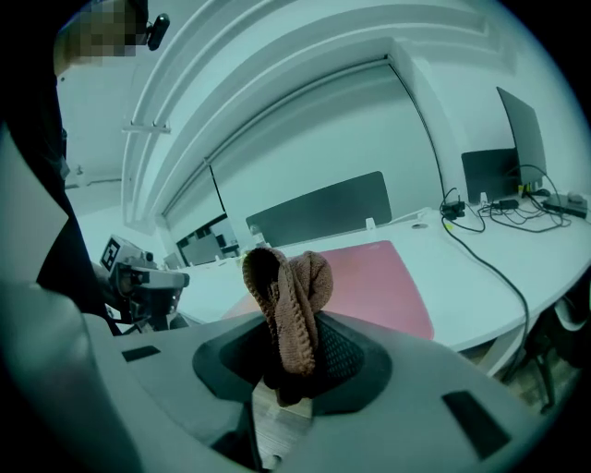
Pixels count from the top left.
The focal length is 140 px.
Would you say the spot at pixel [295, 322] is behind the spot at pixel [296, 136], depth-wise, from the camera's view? no
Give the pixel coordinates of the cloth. [289, 290]
